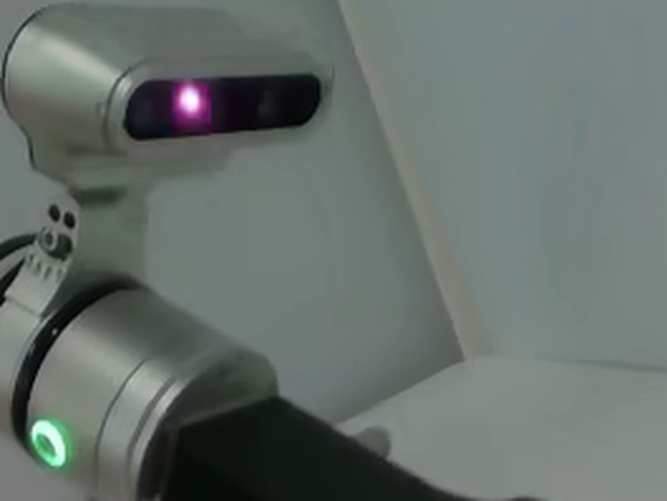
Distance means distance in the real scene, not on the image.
How far apart, point to point, are point (273, 283) and point (330, 376)? Answer: 8.0 cm
Find the distance between point (263, 280) and point (280, 310). Answer: 2.5 cm
how far point (366, 381) from point (255, 298) Answer: 10.9 cm
Compute the depth of point (366, 381) in camera coordinates. Answer: 105.9 cm
point (280, 310) further than 50 cm from cam
(Y/N) Answer: Y
